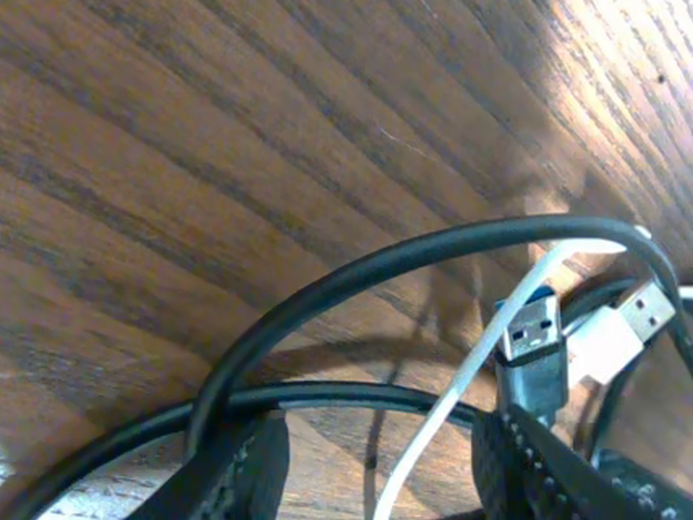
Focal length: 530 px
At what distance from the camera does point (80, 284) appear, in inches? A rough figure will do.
3 inches
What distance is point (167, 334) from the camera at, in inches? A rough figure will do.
3 inches
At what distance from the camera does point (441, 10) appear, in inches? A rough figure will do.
4 inches
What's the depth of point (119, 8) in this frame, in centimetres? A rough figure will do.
7 centimetres
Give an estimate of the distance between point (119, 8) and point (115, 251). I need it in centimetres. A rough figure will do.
3 centimetres
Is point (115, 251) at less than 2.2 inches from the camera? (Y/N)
N
